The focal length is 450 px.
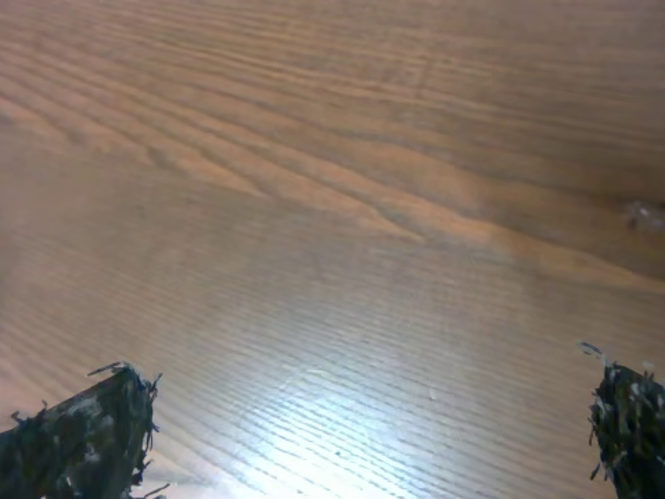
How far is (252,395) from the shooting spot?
0.911ft

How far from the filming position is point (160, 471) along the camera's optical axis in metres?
0.292

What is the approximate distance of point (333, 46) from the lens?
292 mm

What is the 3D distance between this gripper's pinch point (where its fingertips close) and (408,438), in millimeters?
169

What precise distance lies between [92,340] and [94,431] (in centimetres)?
27.3

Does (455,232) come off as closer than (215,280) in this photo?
Yes

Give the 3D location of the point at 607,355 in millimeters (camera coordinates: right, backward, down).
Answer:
(140, -218, 54)

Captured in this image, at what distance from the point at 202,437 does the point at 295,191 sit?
16.4 centimetres

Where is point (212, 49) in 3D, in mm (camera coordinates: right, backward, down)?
(-85, -323, -142)

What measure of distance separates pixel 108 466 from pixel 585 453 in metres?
0.221

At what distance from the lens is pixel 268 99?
0.303 m

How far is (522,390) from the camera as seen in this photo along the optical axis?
22.9 centimetres

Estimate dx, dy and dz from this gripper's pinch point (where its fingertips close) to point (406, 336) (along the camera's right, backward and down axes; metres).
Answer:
(0.036, -0.158, 0.014)

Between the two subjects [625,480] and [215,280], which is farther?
[215,280]

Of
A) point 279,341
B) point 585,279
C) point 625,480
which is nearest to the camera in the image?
point 625,480

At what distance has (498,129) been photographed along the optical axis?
0.251 meters

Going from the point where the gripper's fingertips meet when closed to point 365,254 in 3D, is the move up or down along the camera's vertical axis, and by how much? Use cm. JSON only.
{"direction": "up", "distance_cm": 3.2}

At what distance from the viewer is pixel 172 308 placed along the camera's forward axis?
0.304m

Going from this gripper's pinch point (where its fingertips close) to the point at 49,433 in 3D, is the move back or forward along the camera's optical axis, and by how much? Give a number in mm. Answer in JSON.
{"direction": "back", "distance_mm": 21}

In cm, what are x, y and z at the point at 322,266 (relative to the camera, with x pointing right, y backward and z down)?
(-0.6, -27.4, 1.0)

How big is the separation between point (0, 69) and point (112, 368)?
0.274m

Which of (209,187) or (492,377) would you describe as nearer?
(492,377)

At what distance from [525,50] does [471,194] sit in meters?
0.090

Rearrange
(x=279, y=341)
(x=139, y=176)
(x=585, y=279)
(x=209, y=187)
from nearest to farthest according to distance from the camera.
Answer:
(x=585, y=279), (x=279, y=341), (x=209, y=187), (x=139, y=176)

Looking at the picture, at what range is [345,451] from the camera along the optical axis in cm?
25.5

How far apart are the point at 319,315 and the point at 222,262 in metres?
0.075

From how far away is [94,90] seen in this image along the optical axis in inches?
13.91
